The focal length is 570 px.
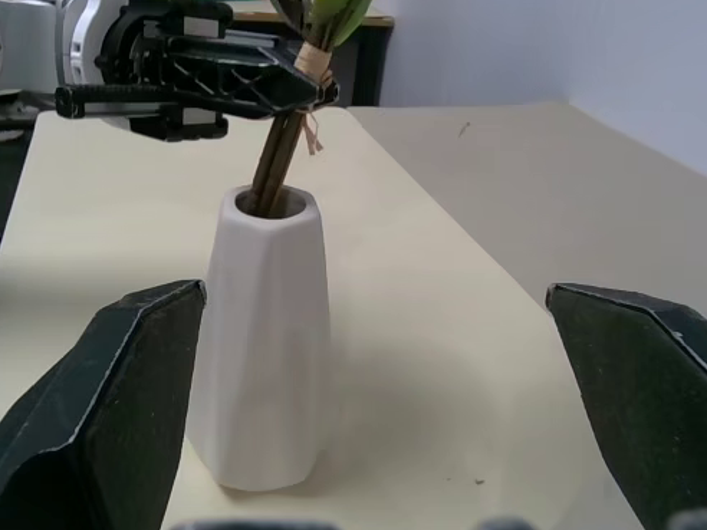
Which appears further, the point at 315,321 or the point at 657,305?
the point at 315,321

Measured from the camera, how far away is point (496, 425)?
0.338 meters

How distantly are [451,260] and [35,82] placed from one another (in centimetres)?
33.8

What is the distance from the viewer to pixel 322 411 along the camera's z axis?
27.2cm

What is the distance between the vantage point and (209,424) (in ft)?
0.861

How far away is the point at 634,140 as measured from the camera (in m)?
0.775

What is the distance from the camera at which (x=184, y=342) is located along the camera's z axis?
0.091 metres

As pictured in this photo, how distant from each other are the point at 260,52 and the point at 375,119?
1.948ft

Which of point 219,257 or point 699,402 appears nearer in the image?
point 699,402

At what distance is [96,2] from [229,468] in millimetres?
215

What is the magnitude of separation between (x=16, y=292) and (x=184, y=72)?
253mm

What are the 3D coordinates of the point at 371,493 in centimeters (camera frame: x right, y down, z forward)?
(0.9, 11.4, 28.7)

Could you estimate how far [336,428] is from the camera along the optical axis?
31.8 centimetres

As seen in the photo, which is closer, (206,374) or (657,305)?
(657,305)

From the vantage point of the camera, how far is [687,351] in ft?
0.227

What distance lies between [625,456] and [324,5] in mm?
162

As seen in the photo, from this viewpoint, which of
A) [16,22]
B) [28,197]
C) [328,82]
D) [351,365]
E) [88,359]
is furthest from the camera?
[28,197]

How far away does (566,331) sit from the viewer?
0.098 m

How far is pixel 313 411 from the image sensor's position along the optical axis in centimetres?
26.5

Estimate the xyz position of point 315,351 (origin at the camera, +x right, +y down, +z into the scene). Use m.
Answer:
(-0.017, 0.038, 0.251)

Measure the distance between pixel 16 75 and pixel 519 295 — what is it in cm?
37.4

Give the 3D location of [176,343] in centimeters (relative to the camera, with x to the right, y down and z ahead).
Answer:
(-2.7, 1.2, 8.6)

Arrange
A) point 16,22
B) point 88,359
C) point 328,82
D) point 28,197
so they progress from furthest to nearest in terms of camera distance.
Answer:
1. point 28,197
2. point 16,22
3. point 328,82
4. point 88,359
